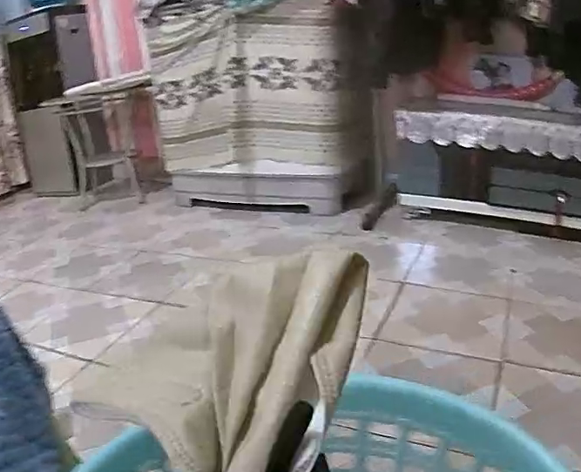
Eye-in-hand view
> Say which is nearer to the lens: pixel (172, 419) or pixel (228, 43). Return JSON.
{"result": "pixel (172, 419)"}
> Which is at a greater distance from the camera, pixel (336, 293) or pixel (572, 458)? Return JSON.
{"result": "pixel (572, 458)"}
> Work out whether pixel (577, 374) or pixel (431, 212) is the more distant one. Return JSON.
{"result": "pixel (431, 212)"}
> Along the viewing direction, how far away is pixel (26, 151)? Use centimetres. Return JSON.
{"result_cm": 274.5}
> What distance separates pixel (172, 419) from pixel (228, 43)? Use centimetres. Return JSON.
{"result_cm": 191.9}
